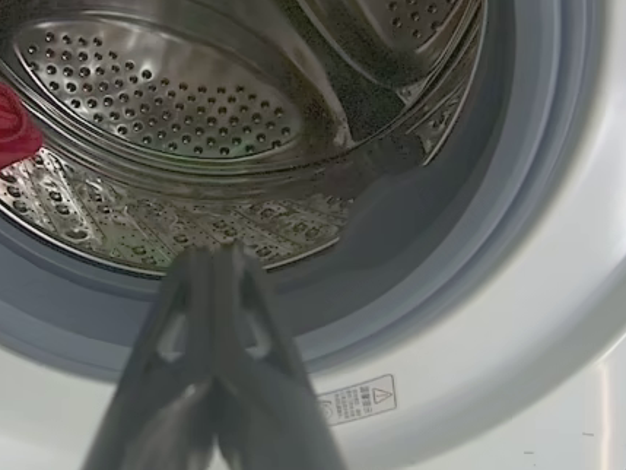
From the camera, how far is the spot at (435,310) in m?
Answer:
0.37
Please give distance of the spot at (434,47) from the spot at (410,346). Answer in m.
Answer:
0.36
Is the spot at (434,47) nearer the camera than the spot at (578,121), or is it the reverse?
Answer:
spot at (578,121)
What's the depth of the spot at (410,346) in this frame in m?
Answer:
0.38
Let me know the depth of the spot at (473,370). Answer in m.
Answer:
0.39
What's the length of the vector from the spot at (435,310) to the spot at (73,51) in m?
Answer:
0.46
